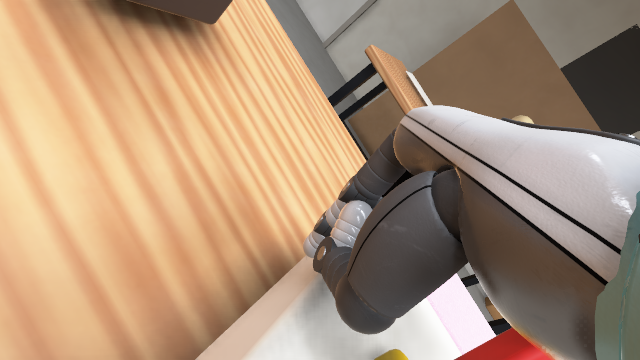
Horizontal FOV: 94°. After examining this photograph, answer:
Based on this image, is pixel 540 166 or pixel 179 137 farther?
pixel 179 137

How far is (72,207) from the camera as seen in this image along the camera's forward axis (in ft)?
0.54

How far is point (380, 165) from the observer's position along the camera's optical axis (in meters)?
0.14

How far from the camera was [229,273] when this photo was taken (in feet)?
0.72

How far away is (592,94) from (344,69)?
2361 millimetres

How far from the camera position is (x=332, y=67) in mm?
3449

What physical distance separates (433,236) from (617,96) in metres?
3.63

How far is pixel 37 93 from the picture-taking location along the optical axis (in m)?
0.18

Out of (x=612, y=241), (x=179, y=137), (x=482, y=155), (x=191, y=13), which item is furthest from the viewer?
(x=191, y=13)

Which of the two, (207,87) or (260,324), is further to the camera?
(207,87)

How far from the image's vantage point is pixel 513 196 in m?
0.06

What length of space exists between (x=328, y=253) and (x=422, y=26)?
3.54m

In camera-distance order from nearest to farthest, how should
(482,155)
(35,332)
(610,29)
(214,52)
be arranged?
(482,155)
(35,332)
(214,52)
(610,29)

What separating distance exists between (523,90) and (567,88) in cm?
26.7

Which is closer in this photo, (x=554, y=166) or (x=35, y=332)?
(x=554, y=166)

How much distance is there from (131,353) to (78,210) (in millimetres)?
82

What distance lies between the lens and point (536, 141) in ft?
0.21

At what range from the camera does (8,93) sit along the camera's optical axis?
0.17 m

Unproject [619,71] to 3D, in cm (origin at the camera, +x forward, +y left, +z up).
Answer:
(254.6, -252.9, 91.6)

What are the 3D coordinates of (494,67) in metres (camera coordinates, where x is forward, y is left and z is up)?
(2.339, -1.354, 0.873)

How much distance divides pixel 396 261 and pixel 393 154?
0.06 m

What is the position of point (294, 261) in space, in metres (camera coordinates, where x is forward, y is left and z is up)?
(0.275, 0.023, -0.074)

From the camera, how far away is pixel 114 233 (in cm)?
17.5
